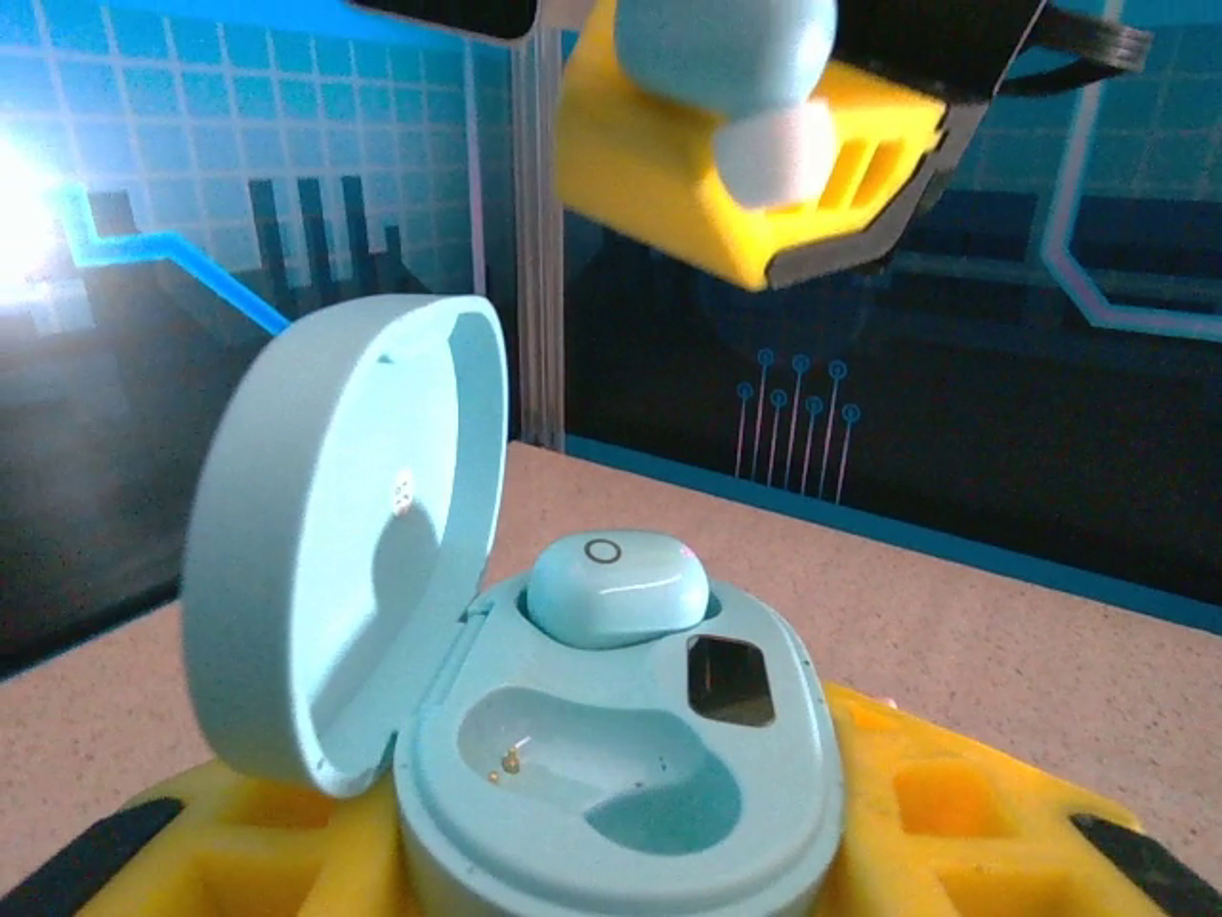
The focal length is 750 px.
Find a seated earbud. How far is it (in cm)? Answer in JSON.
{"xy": [615, 583], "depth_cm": 8.1}
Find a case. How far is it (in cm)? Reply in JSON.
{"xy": [506, 660], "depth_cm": 7.4}
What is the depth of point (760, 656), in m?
0.078
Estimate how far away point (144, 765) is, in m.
0.412
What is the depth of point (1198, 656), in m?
0.512
